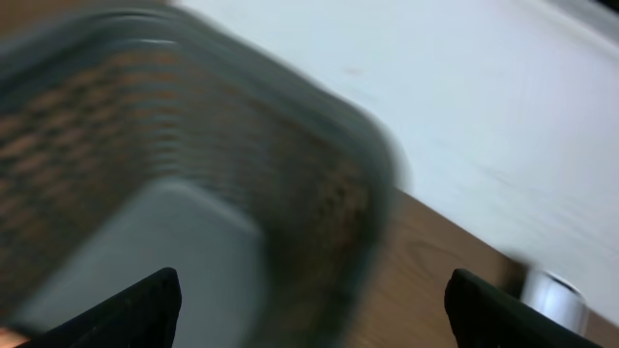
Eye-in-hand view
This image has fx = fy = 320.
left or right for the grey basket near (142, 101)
Left, no doubt.
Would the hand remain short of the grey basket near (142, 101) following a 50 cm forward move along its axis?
no
